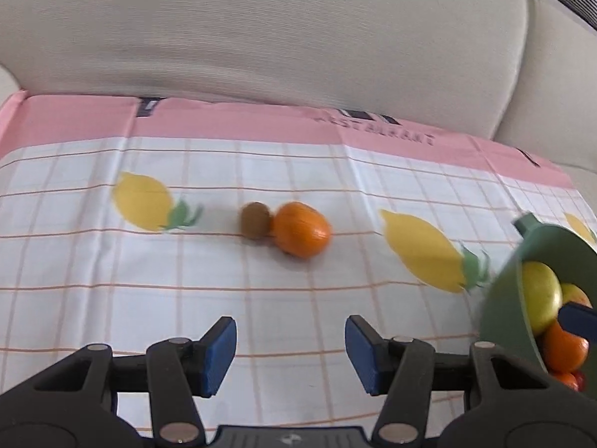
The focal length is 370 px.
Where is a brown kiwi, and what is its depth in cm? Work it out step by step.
Location: (255, 219)
Endpoints: (255, 201), (255, 241)
Size in pixels = 241 − 201 = 40 px
Real size ≈ 3.1 cm
Depth = focal length × real size ÷ size in pixels = 370 × 3.1 ÷ 40 = 28.7 cm
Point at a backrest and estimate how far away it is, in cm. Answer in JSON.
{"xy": [213, 26], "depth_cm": 39.7}
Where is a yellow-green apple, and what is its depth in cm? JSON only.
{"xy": [541, 296], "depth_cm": 26.4}
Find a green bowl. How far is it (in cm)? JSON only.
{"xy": [508, 311], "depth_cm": 23.3}
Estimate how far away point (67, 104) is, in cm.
38.4
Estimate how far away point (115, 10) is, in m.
0.357
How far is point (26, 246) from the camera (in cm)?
25.6
